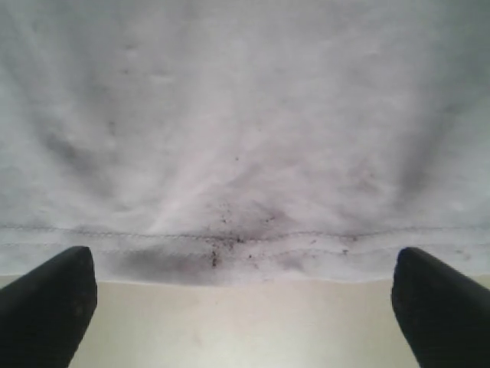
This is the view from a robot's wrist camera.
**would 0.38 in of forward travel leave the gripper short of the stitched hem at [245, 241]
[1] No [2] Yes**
2

